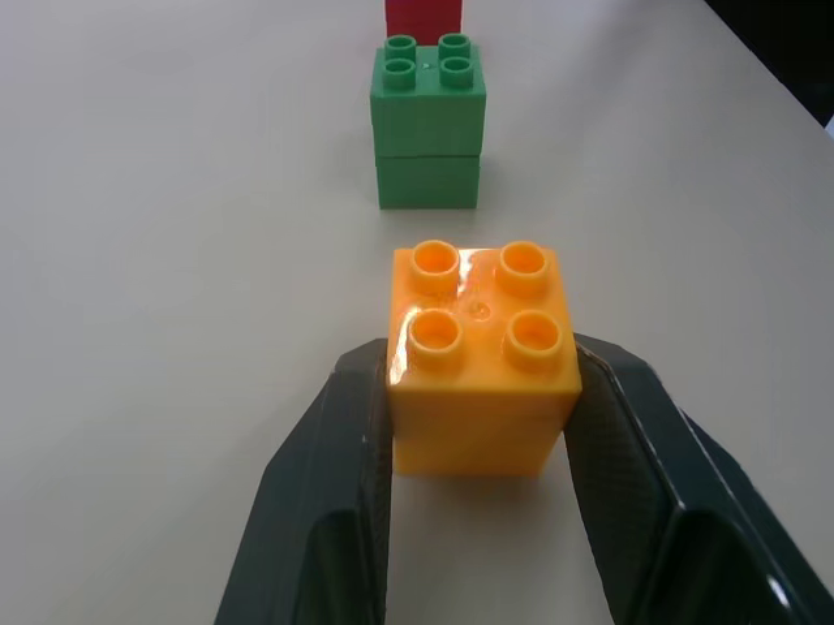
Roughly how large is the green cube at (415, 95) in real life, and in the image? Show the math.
Actual span ≈ 2.9 cm
Edges: (370, 96), (485, 94)
Span in pixels = sqrt((485 - 370)^2 + (96 - 94)^2) = 115 px
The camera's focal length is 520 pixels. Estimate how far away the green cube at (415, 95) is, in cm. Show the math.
Depth = focal length * actual span / span in pixels = 520 * 2.9 / 115 = 13.1 cm
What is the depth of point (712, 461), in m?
0.062
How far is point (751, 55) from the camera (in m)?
0.215
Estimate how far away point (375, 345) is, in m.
0.088
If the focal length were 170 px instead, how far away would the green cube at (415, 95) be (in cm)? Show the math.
Depth = focal length * actual span / span in pixels = 170 * 2.9 / 115 = 4.3 cm
